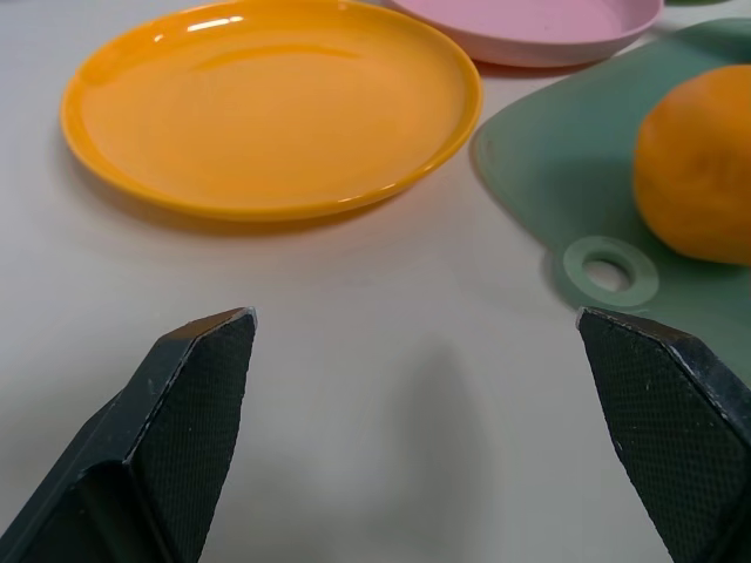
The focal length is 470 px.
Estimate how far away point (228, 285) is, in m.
0.173
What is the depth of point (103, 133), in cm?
21.5
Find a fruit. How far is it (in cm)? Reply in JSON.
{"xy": [692, 158], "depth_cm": 15.0}
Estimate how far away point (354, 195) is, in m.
0.186
